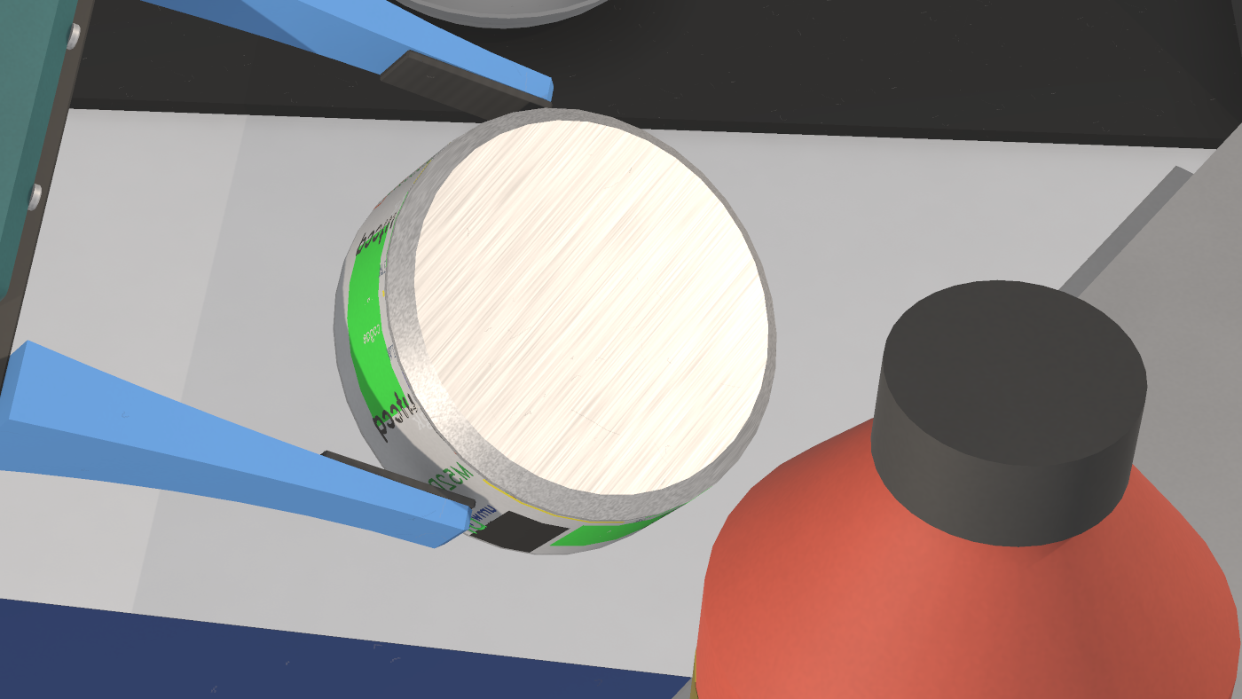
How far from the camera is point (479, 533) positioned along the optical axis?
0.894m

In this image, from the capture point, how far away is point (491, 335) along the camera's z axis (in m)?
0.877

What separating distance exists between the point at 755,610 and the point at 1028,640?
1.34 inches

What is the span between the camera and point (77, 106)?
220.9 centimetres

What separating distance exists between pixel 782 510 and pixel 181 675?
21.88 inches

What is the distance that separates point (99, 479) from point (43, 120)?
70 mm

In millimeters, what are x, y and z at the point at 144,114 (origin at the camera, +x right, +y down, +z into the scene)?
(-232, -114, 2211)

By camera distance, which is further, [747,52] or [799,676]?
[747,52]

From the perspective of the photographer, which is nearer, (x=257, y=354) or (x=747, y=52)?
(x=257, y=354)

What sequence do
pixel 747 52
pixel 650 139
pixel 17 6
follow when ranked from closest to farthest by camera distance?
pixel 17 6, pixel 650 139, pixel 747 52

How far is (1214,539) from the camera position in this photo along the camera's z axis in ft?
2.225

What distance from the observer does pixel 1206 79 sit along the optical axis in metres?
2.273

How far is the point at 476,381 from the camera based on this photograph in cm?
87.2

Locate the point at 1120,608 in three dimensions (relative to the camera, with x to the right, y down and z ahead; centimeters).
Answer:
(5.7, 3.0, 51.9)

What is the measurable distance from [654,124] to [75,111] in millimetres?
282

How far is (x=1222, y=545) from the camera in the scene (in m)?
0.677

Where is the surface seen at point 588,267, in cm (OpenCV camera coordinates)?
(-0.6, -1.6, 89.1)

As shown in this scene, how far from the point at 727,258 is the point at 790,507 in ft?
1.229

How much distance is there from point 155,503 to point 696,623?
248mm

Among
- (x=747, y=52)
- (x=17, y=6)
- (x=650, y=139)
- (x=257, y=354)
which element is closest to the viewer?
(x=17, y=6)

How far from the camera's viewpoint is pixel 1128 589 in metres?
0.520

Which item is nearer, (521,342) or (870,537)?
(870,537)

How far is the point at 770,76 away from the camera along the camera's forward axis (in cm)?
225.2
